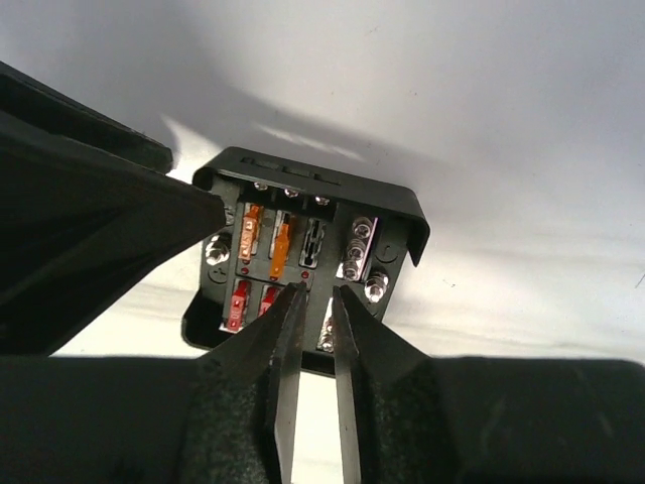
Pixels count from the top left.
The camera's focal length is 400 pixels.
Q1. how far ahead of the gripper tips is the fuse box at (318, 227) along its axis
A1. approximately 2.3 cm

